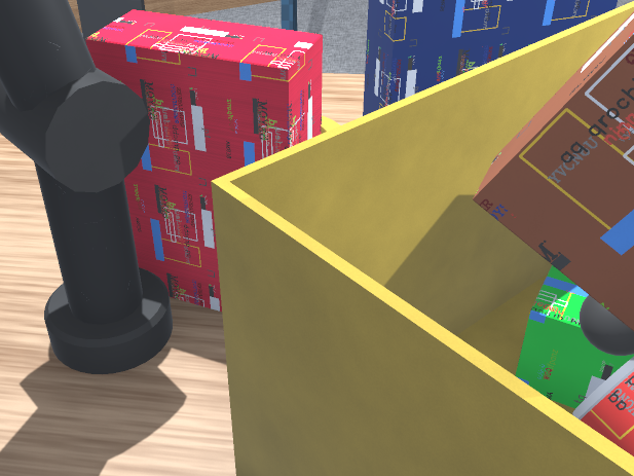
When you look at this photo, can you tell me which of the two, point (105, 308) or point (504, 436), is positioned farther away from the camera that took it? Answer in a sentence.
Between point (105, 308) and point (504, 436), the one lying at greater depth is point (105, 308).
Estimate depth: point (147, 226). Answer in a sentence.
Point (147, 226) is at a depth of 57.3 cm.
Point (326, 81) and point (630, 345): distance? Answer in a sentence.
The segment joining point (326, 81) and point (630, 345) has a length of 59.1 cm.
